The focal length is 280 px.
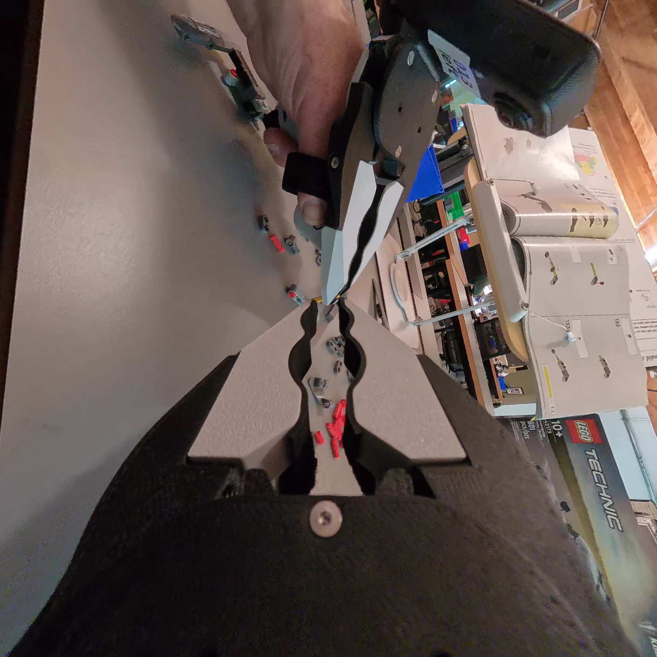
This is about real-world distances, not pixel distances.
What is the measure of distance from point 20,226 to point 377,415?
5.71 inches

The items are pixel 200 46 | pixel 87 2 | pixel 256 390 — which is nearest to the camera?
pixel 256 390

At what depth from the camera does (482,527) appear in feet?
0.160

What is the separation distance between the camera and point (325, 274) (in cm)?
20.5

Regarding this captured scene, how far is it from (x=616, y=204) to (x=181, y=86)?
2.196 ft

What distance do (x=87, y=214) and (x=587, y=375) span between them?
1.741ft

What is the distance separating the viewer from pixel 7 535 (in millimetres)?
84

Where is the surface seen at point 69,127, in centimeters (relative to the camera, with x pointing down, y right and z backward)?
(-8.9, -11.5, -12.2)

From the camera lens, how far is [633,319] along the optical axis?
41.4 cm

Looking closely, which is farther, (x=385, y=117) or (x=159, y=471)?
(x=385, y=117)

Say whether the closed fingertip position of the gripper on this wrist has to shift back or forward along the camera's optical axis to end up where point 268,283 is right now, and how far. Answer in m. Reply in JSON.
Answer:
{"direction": "forward", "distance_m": 0.060}

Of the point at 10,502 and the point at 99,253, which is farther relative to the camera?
the point at 99,253

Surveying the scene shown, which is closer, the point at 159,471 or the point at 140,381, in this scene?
the point at 159,471

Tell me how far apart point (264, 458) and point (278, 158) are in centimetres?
21.1

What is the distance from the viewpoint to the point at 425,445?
6.6 centimetres

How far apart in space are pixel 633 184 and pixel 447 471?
677.4 cm

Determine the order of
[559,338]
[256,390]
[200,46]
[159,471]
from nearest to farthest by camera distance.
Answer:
[159,471] → [256,390] → [200,46] → [559,338]

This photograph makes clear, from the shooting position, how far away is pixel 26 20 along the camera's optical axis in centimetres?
11.8

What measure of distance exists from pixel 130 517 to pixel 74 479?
2.91 inches

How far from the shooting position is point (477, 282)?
3437mm

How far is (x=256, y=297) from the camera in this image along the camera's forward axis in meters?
0.198

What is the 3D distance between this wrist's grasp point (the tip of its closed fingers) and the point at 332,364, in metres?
0.125

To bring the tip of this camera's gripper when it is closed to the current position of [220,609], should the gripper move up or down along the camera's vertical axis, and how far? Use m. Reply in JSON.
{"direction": "down", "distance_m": 0.055}

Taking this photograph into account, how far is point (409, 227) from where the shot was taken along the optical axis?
0.754 metres

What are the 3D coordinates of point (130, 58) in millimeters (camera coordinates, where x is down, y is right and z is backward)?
(-151, -111, -154)

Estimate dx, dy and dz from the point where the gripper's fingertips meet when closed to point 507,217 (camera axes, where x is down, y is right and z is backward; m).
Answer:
(-0.141, 0.252, -0.235)

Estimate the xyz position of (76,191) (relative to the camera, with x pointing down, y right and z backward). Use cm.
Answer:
(-5.9, -10.9, -11.9)
